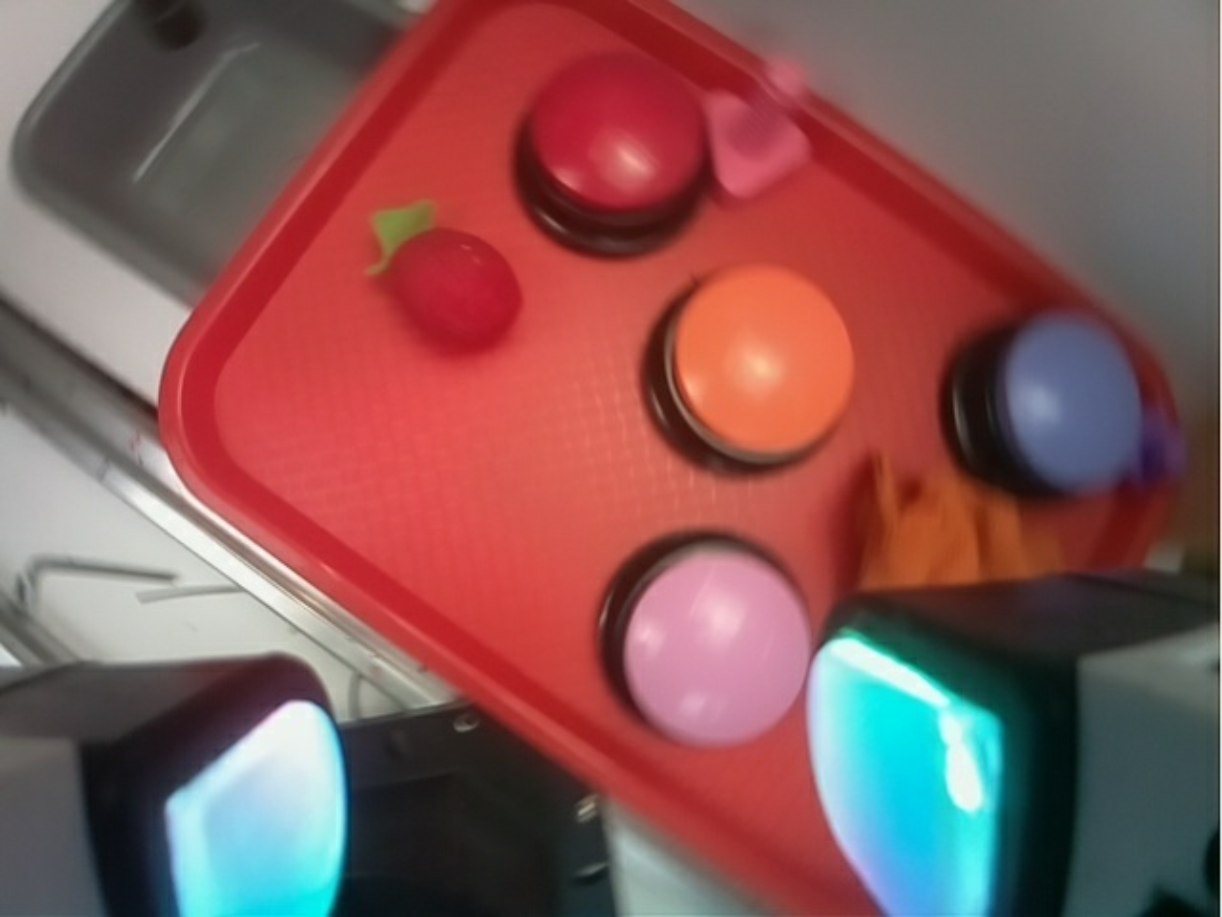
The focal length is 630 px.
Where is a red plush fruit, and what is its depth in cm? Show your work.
Location: (455, 285)
Opposite edges: (410, 239), (503, 332)
Apparent size = sqrt((503 - 410)^2 + (332 - 239)^2) = 132 px
Real size: about 5.1 cm
Distance from the camera = focal length * real size / apparent size = 630 * 5.1 / 132 = 24.3 cm
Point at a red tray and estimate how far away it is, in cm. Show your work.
Location: (468, 497)
Opposite edges: (473, 698), (862, 131)
Apparent size = sqrt((862 - 473)^2 + (698 - 131)^2) = 688 px
Real size: about 29.5 cm
Distance from the camera = focal length * real size / apparent size = 630 * 29.5 / 688 = 27.0 cm
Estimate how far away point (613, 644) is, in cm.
24.7
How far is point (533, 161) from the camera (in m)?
0.26
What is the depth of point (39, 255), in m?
0.27
